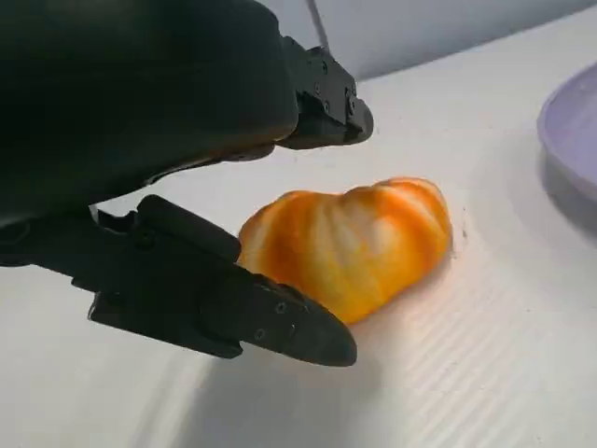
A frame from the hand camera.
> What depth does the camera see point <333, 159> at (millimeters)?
322 mm.
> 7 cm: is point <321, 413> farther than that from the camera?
Yes.
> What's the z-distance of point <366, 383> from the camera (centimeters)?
16.2 cm.
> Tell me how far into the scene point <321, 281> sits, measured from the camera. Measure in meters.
0.164 m.
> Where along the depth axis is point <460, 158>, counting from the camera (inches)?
10.2 in.
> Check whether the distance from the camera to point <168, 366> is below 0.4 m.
Yes.
